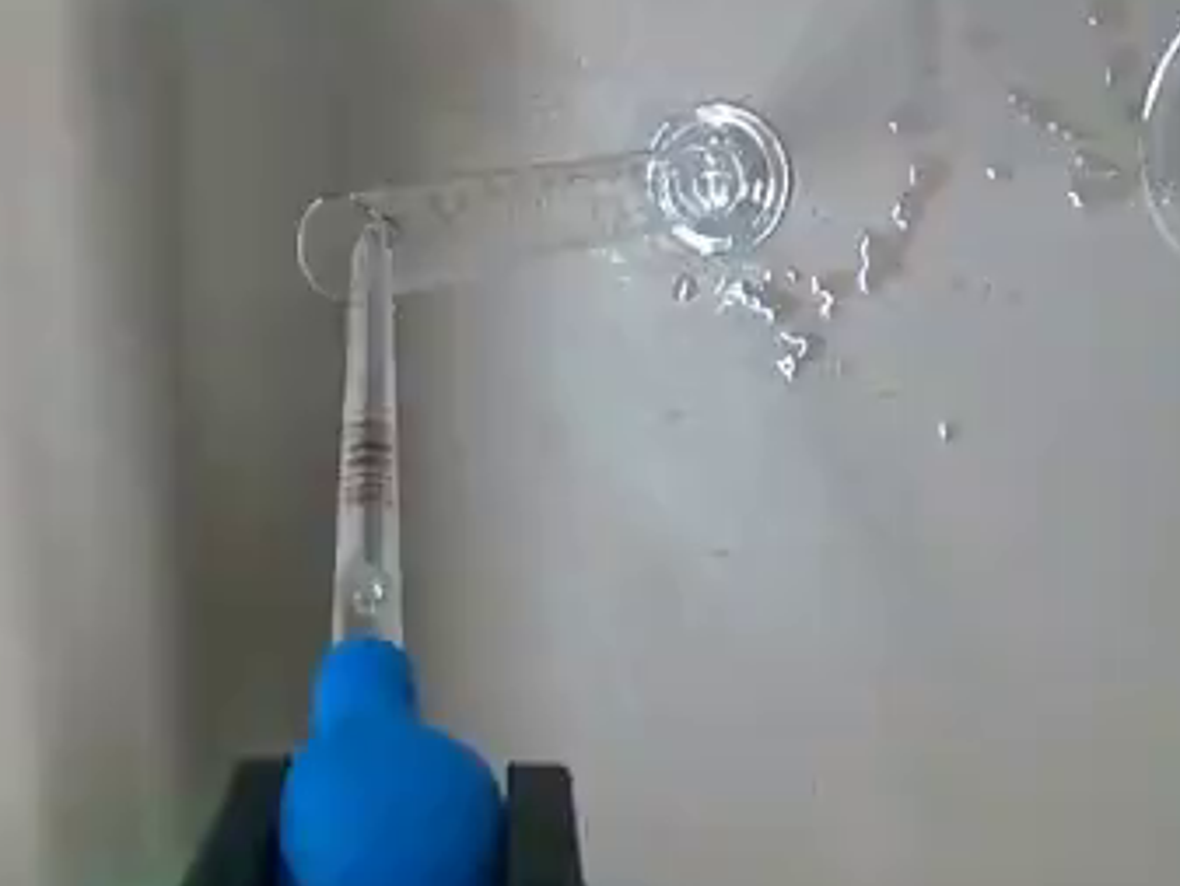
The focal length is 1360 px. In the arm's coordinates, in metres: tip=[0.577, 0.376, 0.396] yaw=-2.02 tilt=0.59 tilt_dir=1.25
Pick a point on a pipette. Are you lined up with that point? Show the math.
Pipette: at (376, 660)
Going straight down, the gripper lands at: (1077, 325)
Gap right in the image ≈ -0.009 m
Gap up in the image ≈ 0.017 m (measured parallel to the ground, though from here the point appears below the landing spot)
Image right, in the arm's axes = (cos(yaw), sin(yaw)) = (cos(-2.02), sin(-2.02)) = (-0.434, -0.901)
Image up, in the arm's axes = (-sin(yaw), cos(yaw)) = (0.901, -0.434)
Move = gap right × image right + gap up × image up = -0.009 × (-0.434, -0.901) + 0.017 × (0.901, -0.434) = (0.019, 0.001) m
Goal = tip + move = (0.577, 0.376) + (0.019, 0.001) = (0.596, 0.377) m
Length of the move = √(0.019² + 0.001²) = 0.019 m
Lined up (within 0.02 m)? 0.019 < 0.02, so yes
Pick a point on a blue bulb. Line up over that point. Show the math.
Blue bulb: at (383, 859)
Going straight down, the gripper lands at: (1077, 325)
Gap right in the image ≈ 0.013 m (measured parallel to the ground, though from here the point appears left of the landing spot)
Gap up in the image ≈ 0.012 m (measured parallel to the ground, though from here the point appears below the landing spot)
Image right, in the arm's axes = (cos(yaw), sin(yaw)) = (cos(-2.02), sin(-2.02)) = (-0.434, -0.901)
Image up, in the arm's axes = (-sin(yaw), cos(yaw)) = (0.901, -0.434)
Move = gap right × image right + gap up × image up = 0.013 × (-0.434, -0.901) + 0.012 × (0.901, -0.434) = (0.005, -0.017) m
Goal = tip + move = (0.577, 0.376) + (0.005, -0.017) = (0.582, 0.359) m
Length of the move = √(0.005² + (-0.017)²) = 0.018 m
Already lined up (within 0.02 m)? 0.018 < 0.02, so yes
